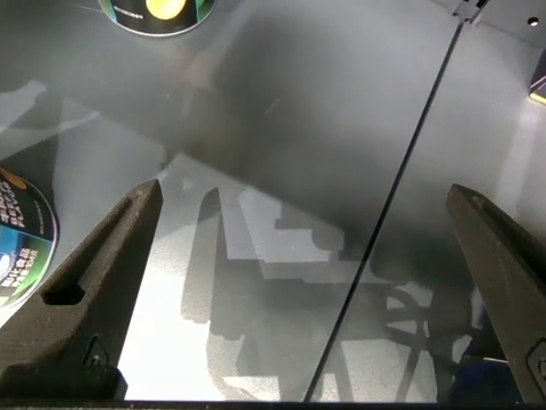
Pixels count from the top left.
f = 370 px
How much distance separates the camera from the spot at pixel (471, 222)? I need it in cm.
10.7 centimetres
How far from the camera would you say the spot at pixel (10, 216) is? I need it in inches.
6.0 inches
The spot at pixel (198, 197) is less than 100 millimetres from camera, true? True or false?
false
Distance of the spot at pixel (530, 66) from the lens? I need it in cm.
22.3 centimetres
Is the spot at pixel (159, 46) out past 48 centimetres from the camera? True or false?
false
